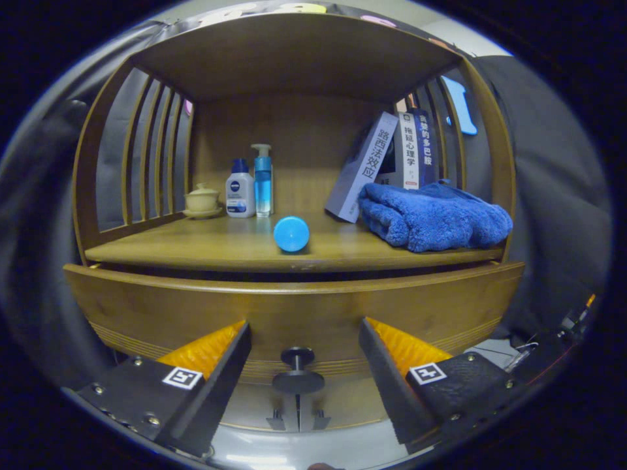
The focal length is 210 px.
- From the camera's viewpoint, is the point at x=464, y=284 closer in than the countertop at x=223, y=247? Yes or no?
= yes
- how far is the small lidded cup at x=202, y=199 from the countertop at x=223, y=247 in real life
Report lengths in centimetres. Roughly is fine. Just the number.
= 25
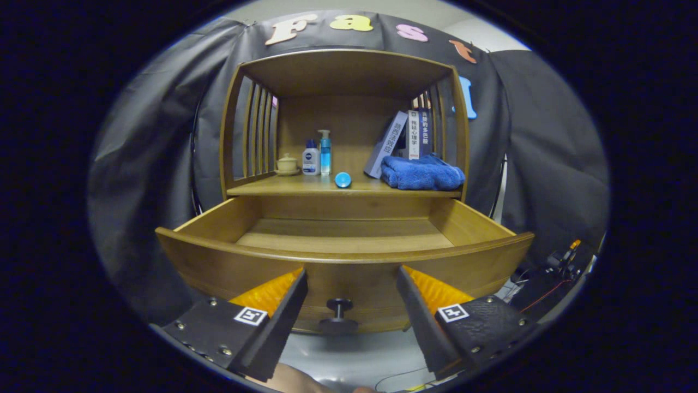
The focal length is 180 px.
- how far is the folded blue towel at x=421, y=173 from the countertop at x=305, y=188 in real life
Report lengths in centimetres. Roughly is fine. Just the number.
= 24
